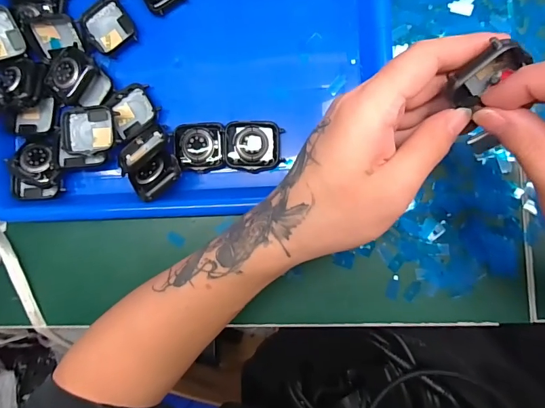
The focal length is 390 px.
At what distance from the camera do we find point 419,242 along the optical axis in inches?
11.61

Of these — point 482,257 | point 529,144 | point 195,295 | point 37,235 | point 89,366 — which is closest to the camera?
point 529,144

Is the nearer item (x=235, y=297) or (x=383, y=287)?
(x=235, y=297)

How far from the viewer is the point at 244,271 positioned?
215 millimetres

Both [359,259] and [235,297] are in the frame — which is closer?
[235,297]

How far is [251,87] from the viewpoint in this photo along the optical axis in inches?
12.11

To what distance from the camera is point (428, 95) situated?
19.9cm

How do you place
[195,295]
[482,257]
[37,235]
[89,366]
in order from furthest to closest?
[37,235] > [482,257] > [89,366] > [195,295]

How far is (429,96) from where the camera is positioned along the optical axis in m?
0.199

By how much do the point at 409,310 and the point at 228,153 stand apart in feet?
0.598

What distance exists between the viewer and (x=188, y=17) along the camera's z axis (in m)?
0.310

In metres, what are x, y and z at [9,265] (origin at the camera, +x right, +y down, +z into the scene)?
(-0.222, 0.052, 0.325)

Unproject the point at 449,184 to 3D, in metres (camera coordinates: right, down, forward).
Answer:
(0.134, -0.015, 0.293)

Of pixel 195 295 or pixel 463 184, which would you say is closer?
pixel 195 295

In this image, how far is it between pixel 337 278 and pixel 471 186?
0.400 ft

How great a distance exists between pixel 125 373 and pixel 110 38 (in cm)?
25.9

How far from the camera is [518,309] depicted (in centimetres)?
28.8

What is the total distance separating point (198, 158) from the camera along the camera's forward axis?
300 millimetres

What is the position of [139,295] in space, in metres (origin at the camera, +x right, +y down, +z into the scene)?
(-0.087, 0.060, 0.254)

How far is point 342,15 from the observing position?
0.972 feet

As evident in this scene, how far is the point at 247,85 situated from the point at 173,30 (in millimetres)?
78

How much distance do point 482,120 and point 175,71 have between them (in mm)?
230

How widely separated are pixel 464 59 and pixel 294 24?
0.158 metres
